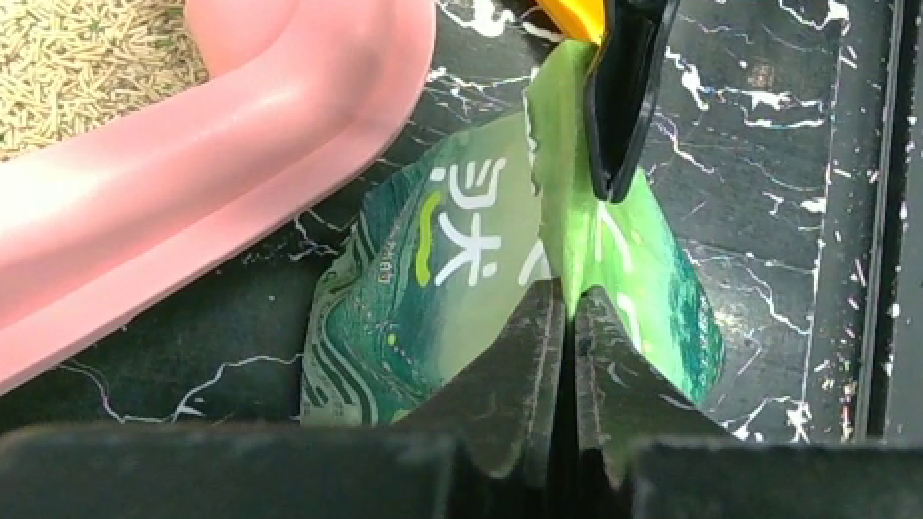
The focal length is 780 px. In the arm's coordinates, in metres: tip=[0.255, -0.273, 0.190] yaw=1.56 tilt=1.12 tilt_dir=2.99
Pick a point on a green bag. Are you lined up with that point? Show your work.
Green bag: at (434, 297)
Spot straight below the gripper: (451, 346)
Error right in the image ≈ -0.022 m
Error up in the image ≈ 0.005 m
Image right, in the arm's axes = (cos(yaw), sin(yaw)) = (cos(1.56), sin(1.56)) = (0.011, 1.000)
Image up, in the arm's axes = (-sin(yaw), cos(yaw)) = (-1.000, 0.011)
Move = error right · image right + error up · image up = -0.022 · (0.011, 1.000) + 0.005 · (-1.000, 0.011) = (-0.005, -0.022) m
Target = tip + move = (0.255, -0.273) + (-0.005, -0.022) = (0.250, -0.295) m
Distance to move = √((-0.005)² + (-0.022)²) = 0.023 m
Lined up (within 0.02 m)? 0.023 ≥ 0.02, so no
